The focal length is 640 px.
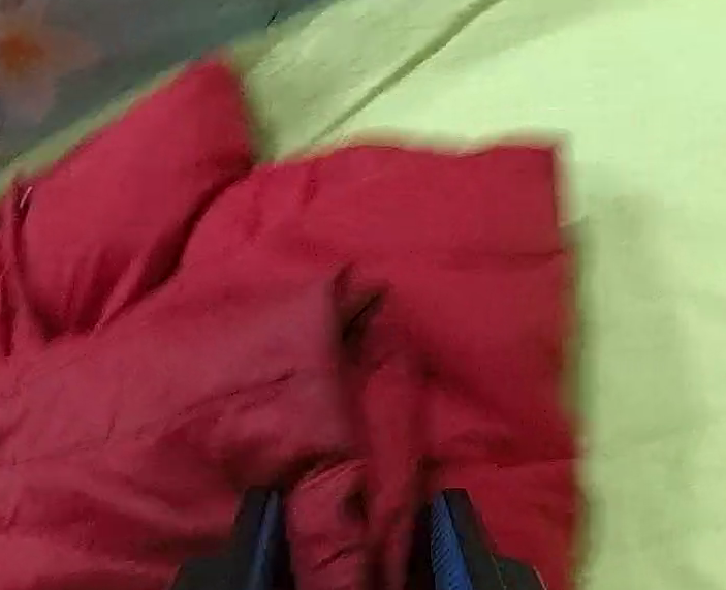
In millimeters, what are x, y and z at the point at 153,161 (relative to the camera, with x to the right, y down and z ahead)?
(-87, -56, 252)

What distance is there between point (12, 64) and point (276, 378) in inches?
11.29

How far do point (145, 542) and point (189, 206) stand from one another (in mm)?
156

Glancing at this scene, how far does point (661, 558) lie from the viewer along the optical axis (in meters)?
0.130

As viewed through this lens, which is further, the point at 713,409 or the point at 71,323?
the point at 71,323

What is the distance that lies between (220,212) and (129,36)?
135mm

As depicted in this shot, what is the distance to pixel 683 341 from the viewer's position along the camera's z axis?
0.522 feet

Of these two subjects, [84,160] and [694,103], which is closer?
[694,103]

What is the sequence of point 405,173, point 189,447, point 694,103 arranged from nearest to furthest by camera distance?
1. point 189,447
2. point 405,173
3. point 694,103

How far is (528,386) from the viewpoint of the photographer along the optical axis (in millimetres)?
138

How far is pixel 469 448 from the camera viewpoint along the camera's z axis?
13.2cm

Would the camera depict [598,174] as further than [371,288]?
Yes

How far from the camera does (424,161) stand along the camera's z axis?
173 millimetres

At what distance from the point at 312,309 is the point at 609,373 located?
88mm

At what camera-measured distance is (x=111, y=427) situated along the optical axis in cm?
13.3

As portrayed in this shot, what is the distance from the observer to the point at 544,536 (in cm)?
12.6

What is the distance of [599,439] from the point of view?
15.7cm

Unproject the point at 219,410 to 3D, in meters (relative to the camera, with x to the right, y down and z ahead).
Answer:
(-0.029, 0.024, 0.127)

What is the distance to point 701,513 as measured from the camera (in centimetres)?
13.1

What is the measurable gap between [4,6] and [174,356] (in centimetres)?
25.3

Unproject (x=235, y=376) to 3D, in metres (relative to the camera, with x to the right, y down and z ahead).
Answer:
(-0.026, 0.017, 0.129)

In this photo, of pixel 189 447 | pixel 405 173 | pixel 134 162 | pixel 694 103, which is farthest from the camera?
pixel 134 162

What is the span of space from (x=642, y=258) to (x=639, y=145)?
0.157 ft
